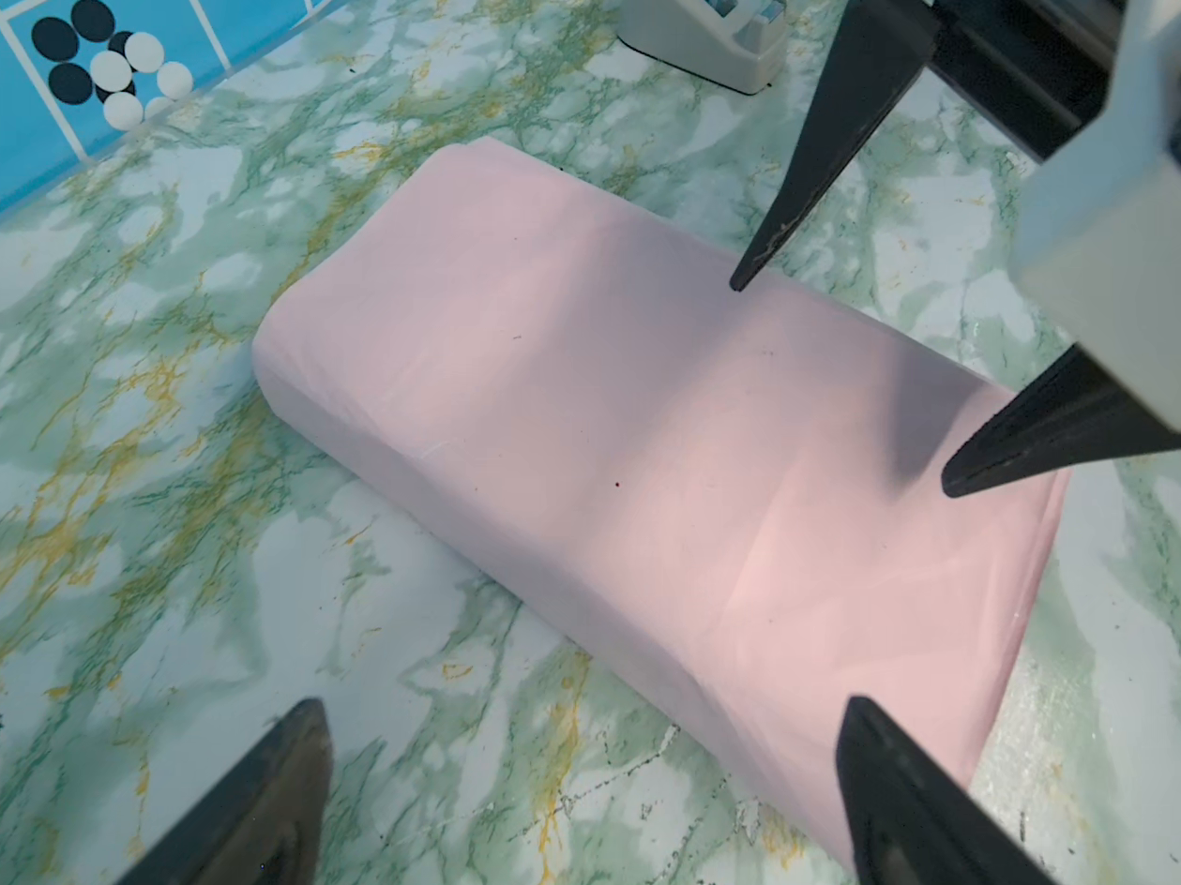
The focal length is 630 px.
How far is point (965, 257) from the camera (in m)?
0.363
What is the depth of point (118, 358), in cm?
33.5
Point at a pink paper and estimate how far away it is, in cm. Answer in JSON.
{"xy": [675, 449], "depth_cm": 21.8}
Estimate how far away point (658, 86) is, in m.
0.449
